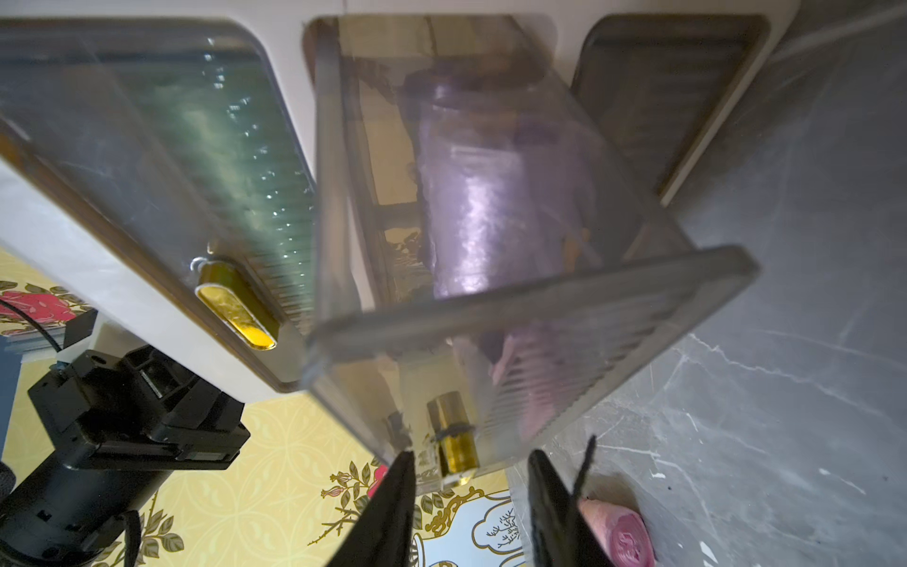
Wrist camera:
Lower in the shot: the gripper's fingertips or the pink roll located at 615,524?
the pink roll located at 615,524

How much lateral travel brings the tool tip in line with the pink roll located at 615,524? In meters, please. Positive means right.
0.107

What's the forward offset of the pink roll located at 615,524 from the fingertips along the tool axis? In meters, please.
0.068

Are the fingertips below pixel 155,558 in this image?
no

